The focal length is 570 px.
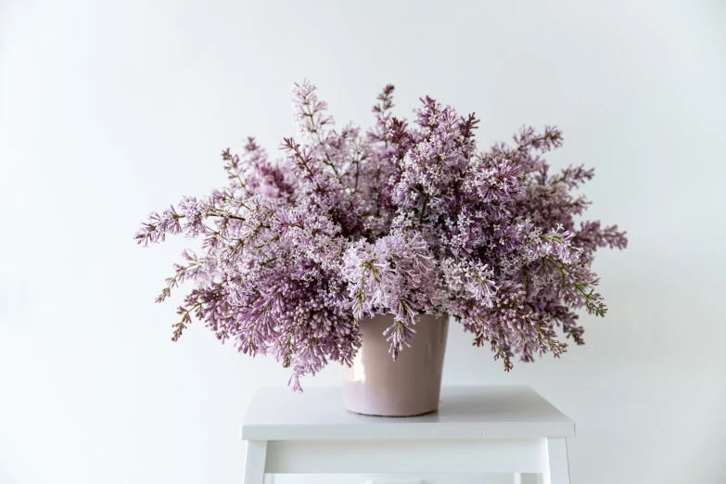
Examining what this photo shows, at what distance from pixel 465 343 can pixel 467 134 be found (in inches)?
20.4

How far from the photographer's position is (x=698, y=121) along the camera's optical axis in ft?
3.85

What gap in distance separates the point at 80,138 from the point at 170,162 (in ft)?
0.58

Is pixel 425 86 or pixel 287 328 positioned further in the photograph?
pixel 425 86

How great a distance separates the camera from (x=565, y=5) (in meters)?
1.19

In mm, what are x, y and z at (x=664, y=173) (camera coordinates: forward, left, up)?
(1157, -616, 139)

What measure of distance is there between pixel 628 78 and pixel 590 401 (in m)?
0.66

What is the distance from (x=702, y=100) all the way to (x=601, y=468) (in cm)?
77

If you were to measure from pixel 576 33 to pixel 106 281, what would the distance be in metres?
1.07

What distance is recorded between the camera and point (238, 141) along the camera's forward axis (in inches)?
44.5

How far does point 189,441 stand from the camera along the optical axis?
1064 millimetres

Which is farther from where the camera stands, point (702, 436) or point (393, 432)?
point (702, 436)

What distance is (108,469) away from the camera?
105cm

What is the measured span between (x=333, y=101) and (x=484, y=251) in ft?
1.85

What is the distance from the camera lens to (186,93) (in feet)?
3.72

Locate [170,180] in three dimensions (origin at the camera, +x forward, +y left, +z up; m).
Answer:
(1.11, 0.38, 0.12)

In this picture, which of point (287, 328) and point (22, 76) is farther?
point (22, 76)

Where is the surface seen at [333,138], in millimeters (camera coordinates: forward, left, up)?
(768, 40, 140)

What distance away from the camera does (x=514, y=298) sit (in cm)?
63

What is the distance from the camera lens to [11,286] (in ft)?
3.48

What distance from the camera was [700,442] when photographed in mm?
1094
